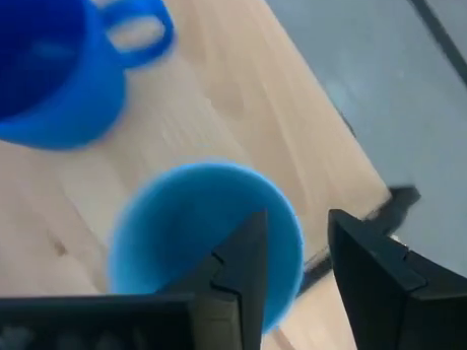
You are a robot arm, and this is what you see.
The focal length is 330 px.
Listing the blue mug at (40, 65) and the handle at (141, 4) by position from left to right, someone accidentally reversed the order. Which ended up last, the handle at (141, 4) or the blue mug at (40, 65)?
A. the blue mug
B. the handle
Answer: A.
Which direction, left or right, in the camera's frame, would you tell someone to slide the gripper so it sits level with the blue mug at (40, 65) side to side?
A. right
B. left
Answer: B.
